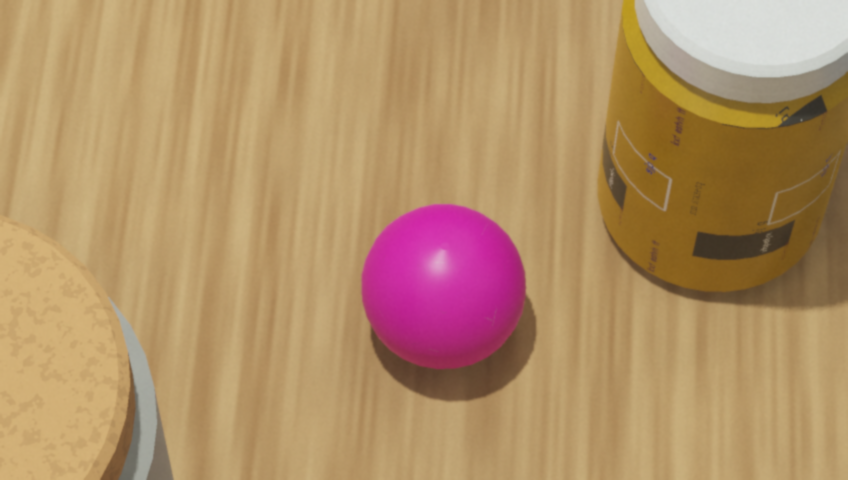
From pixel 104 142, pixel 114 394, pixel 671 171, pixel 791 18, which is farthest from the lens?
pixel 104 142

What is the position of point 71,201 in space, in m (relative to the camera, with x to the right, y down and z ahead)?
(-0.097, -0.011, 0.648)

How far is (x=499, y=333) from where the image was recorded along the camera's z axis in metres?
0.601

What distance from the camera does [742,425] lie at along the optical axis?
2.024 feet

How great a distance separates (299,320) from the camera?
631 millimetres

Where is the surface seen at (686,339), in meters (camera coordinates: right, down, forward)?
(0.070, 0.026, 0.629)

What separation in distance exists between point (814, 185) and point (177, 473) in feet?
0.585

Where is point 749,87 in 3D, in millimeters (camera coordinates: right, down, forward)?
(75, -35, 547)

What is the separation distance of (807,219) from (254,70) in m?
0.164

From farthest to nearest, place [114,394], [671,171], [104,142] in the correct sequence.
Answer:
[104,142]
[671,171]
[114,394]

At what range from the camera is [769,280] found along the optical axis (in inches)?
24.84

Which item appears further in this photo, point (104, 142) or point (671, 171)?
point (104, 142)

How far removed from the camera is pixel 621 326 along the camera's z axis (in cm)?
63.1

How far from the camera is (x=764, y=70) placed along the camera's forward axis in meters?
0.542

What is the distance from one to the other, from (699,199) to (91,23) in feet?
0.632

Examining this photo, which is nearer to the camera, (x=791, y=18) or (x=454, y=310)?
(x=791, y=18)

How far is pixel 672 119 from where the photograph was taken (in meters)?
0.566

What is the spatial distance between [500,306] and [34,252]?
162mm

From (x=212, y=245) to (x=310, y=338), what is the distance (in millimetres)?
39

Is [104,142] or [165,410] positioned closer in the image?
[165,410]

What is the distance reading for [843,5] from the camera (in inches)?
21.65

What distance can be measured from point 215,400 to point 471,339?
72 mm

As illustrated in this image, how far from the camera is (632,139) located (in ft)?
1.937
